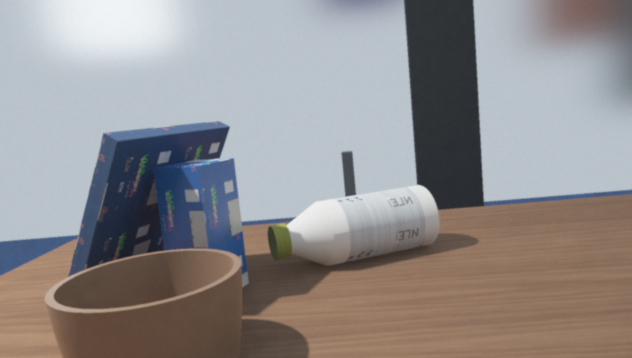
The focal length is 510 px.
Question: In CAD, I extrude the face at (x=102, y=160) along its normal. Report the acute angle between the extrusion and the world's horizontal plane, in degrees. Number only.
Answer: 0

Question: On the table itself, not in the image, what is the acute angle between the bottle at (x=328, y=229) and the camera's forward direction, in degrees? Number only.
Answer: 70

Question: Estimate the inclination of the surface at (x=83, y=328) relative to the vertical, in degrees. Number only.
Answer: 5

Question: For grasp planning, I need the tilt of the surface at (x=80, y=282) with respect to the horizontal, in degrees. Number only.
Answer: 87

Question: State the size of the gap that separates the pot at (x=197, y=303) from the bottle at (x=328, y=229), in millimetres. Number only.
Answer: 92

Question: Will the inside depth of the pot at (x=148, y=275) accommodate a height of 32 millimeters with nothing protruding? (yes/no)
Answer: Yes

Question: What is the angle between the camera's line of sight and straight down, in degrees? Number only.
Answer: 82

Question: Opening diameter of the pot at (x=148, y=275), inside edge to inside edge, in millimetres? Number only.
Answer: 100

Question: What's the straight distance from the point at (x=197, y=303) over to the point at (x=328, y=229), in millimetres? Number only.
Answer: 189

